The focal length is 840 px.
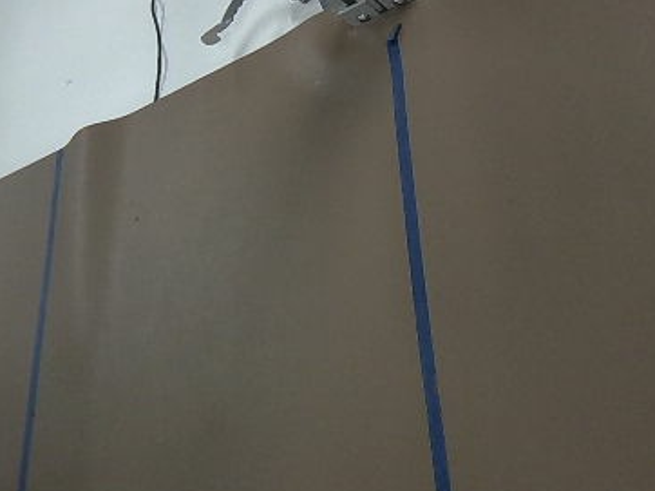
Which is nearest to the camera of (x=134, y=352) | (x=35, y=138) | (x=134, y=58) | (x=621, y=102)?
(x=621, y=102)

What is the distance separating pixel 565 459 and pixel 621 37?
0.255 m

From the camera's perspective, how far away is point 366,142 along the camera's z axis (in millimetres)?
609

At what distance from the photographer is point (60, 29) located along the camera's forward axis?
3.779 ft

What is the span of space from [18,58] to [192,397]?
0.749 m

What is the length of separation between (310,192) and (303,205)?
1.1cm

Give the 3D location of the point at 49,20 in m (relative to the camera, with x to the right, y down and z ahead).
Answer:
(-0.388, -0.314, 1.177)

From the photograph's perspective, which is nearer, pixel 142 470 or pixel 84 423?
pixel 142 470

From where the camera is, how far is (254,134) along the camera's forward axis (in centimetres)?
68.6

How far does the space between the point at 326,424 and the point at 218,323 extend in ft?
0.440

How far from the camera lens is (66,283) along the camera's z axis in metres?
0.783

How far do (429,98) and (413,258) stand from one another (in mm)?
117

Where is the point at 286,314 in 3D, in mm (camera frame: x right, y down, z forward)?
(-29, 49, 609)

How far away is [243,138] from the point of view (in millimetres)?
692

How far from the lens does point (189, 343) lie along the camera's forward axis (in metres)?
0.662

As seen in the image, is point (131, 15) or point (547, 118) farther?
point (131, 15)

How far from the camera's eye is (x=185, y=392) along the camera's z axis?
0.650 meters

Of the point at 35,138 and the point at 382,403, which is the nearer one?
the point at 382,403

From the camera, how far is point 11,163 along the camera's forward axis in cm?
111.6

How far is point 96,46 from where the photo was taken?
1080 mm

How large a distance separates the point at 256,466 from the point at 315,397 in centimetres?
6.4

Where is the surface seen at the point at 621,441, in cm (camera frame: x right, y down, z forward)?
(15.4, 10.2, 44.0)

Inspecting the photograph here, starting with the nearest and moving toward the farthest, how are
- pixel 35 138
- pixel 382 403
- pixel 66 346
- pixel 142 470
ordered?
pixel 382 403 → pixel 142 470 → pixel 66 346 → pixel 35 138
